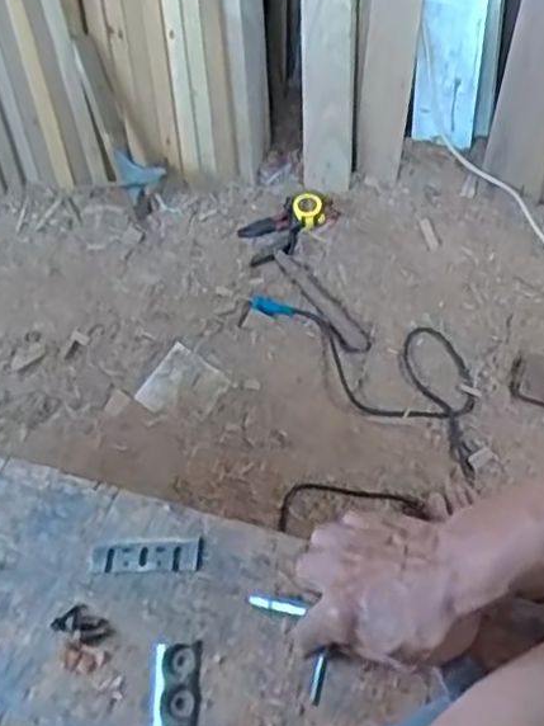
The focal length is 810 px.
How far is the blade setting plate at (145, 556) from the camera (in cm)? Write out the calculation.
Edge pixels: (90, 558), (201, 555)
Real size ≈ 8.4 cm
Apparent size = √((201 − 90)² + (558 − 555)²) = 111 px
Distance = focal length × real size / apparent size = 810 × 8.4 / 111 = 61.3 cm
